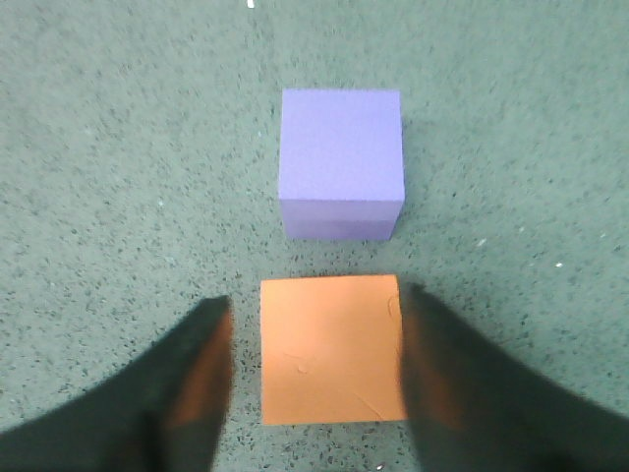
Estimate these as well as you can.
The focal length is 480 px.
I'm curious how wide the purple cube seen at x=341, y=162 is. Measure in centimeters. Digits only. 6.1
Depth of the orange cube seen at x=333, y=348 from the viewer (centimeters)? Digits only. 20.9
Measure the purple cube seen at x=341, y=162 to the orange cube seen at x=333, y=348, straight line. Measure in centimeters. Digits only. 8.8
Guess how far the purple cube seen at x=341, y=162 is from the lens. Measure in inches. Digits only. 9.4
